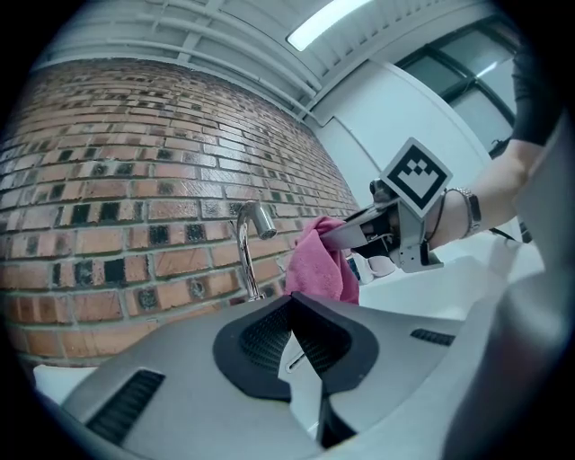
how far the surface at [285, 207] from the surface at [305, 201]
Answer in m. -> approximately 0.163 meters
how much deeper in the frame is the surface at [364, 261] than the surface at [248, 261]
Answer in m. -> approximately 0.154 meters
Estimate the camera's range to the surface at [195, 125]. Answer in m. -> approximately 0.380 meters
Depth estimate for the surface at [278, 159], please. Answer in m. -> approximately 0.650 meters
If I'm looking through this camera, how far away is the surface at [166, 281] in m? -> approximately 0.198 meters
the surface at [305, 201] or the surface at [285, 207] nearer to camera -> the surface at [285, 207]
